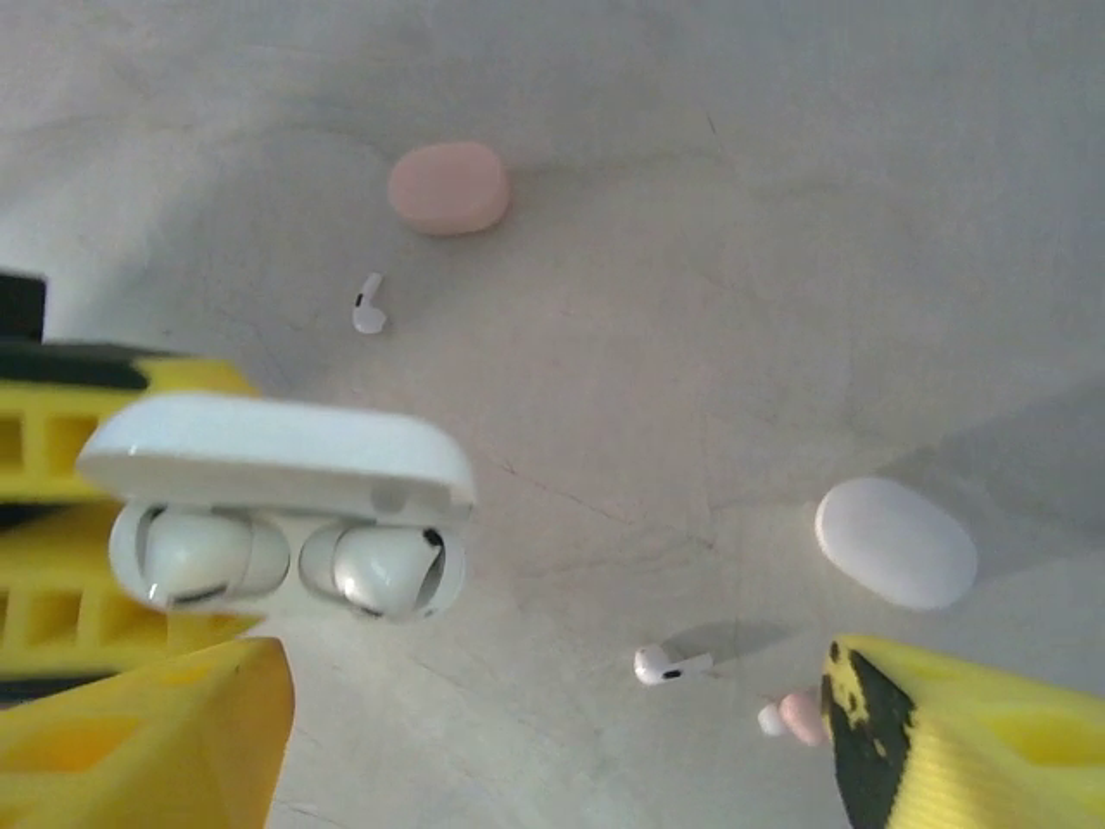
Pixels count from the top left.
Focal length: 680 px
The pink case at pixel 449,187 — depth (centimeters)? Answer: 32.7cm.
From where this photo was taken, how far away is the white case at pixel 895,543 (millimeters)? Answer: 259mm.
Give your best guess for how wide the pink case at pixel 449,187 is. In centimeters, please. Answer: 4.4cm.
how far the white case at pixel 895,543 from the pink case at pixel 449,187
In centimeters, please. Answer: 25.0cm.
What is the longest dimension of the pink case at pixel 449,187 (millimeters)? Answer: 61mm.
